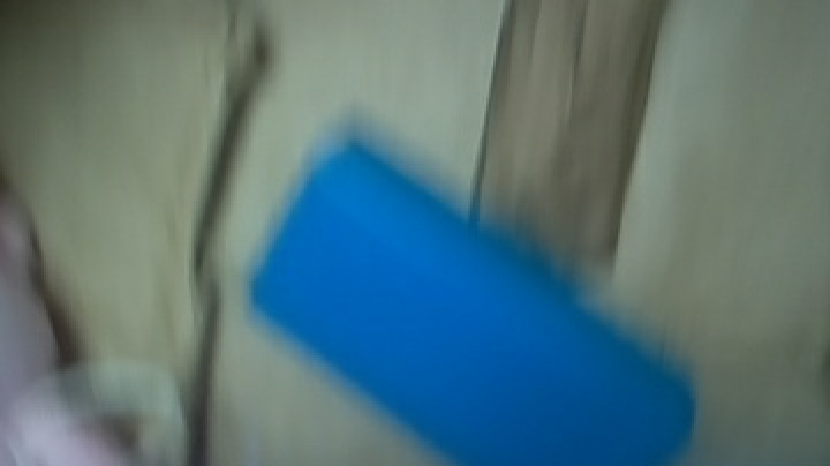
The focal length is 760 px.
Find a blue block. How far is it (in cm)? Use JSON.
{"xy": [432, 310], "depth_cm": 10.3}
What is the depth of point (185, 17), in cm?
12.5
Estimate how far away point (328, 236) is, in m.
0.104
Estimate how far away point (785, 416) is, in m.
0.114
